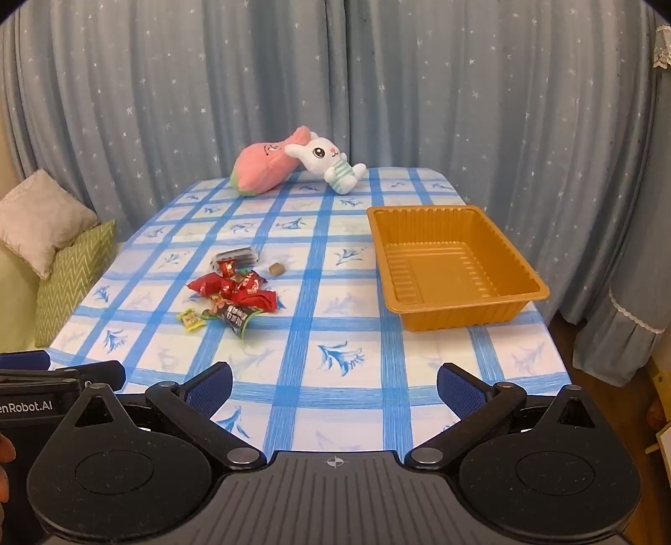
| point x=300, y=243 depth estimate | 22.5 inches. |
| 3D dist point x=196, y=66 to point x=300, y=243 | 29.0 inches. |
| true distance point x=440, y=215 to point x=316, y=429 | 16.4 inches. |
| depth reading for point x=590, y=235 | 36.7 inches. |
| camera depth of point x=196, y=66 | 28.8 inches. |
| range offset point x=303, y=122 behind point x=316, y=429 | 21.1 inches. |
